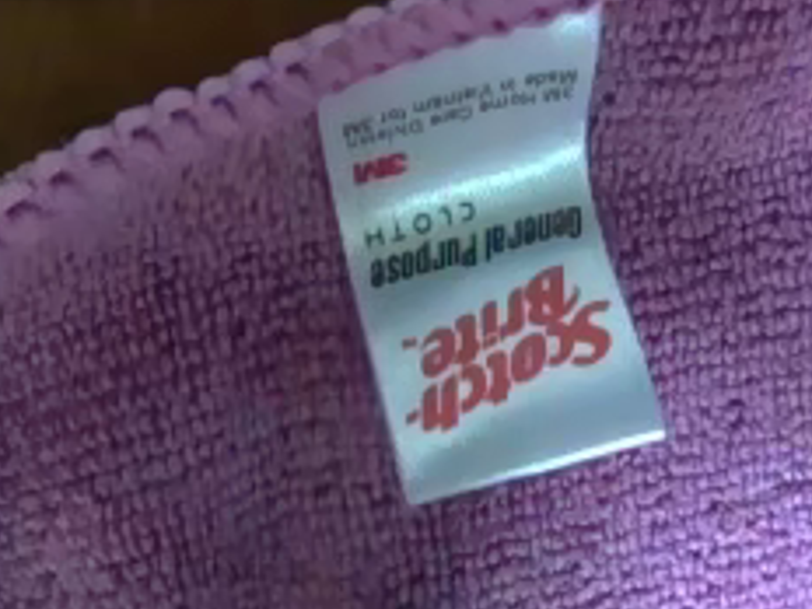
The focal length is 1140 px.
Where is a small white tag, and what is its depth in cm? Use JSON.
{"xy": [502, 334], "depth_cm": 9.3}
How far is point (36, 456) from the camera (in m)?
0.088
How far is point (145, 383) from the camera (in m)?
0.088
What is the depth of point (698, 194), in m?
0.094
